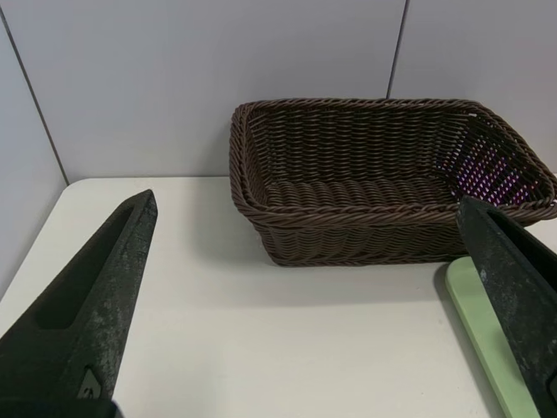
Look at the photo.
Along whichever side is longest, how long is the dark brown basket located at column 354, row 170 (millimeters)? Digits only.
293
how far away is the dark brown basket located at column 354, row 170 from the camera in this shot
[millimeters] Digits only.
507
